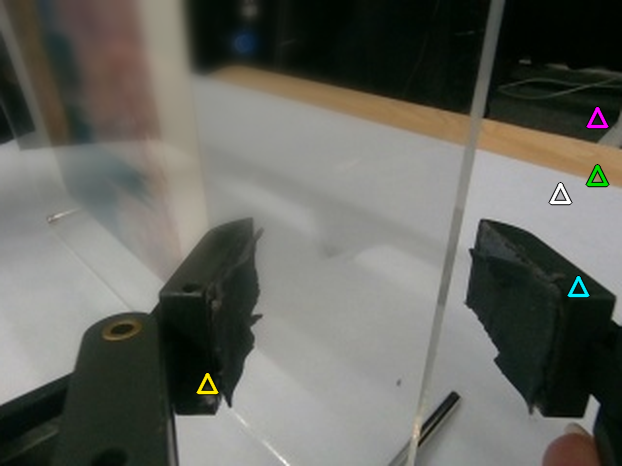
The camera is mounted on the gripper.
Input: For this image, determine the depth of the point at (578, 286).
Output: approximately 2.8 inches
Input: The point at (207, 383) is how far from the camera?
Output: approximately 2.9 inches
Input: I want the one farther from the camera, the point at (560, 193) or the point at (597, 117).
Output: the point at (597, 117)
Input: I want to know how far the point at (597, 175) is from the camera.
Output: approximately 12.8 inches
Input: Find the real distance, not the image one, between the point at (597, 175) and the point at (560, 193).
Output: approximately 2.8 inches
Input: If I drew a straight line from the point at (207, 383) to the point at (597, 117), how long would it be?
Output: approximately 75.8 inches
